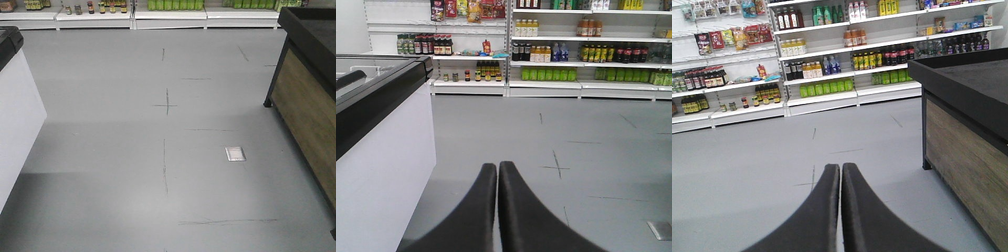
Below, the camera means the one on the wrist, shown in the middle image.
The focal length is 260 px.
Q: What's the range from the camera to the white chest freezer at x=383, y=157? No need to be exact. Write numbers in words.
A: Sixty-eight centimetres
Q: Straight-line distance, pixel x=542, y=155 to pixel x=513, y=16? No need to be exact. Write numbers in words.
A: Two hundred one centimetres
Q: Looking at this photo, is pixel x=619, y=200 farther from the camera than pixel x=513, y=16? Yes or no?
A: No
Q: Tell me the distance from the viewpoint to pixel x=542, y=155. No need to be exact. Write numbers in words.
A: One hundred ninety-five centimetres
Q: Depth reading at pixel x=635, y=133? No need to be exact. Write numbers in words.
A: Two hundred thirty-three centimetres
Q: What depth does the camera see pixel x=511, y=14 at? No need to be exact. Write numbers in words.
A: Three hundred nineteen centimetres
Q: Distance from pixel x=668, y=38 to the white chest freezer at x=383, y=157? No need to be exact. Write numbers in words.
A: Three hundred thirty-eight centimetres
